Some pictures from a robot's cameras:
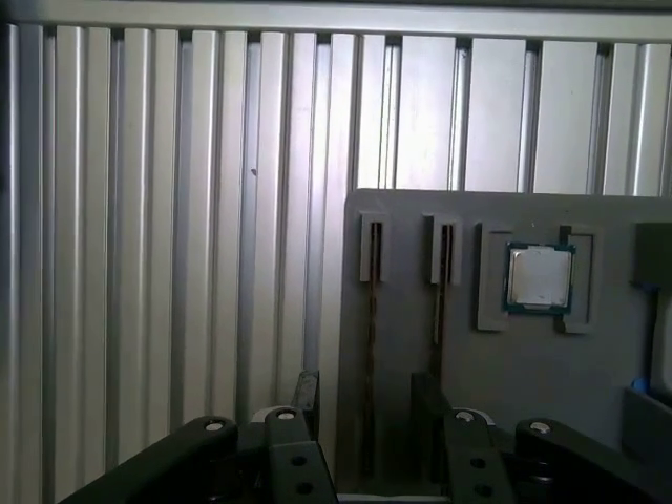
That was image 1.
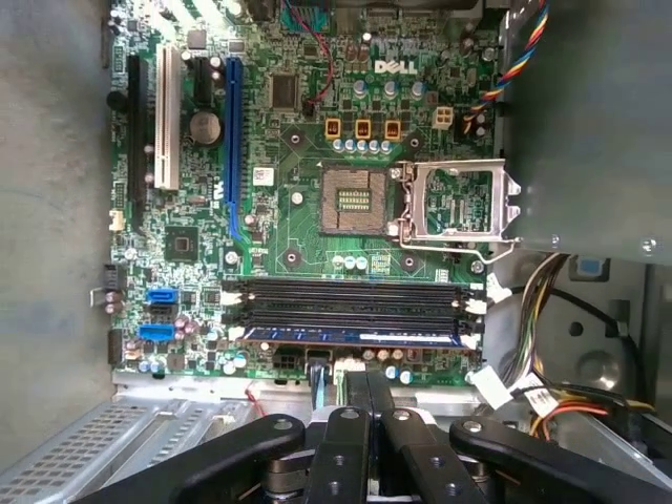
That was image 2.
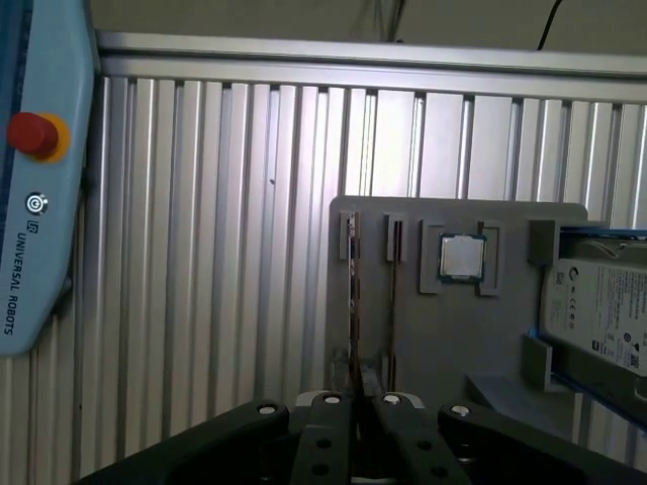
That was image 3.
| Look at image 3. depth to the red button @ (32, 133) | 0.274 metres |
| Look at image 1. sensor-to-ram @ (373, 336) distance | 0.230 metres |
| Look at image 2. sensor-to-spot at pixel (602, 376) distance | 0.277 metres |
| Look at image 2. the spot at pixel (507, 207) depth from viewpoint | 0.236 metres |
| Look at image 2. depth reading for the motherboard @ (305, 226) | 0.267 metres |
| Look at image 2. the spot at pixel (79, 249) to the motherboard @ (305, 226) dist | 0.136 metres |
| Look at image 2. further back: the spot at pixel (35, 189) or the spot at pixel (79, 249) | the spot at pixel (79, 249) |
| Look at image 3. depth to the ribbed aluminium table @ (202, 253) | 0.333 metres |
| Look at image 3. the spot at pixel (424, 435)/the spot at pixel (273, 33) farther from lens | the spot at pixel (273, 33) |
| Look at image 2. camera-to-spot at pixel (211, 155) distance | 0.266 metres |
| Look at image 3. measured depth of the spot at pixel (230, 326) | 0.335 metres |
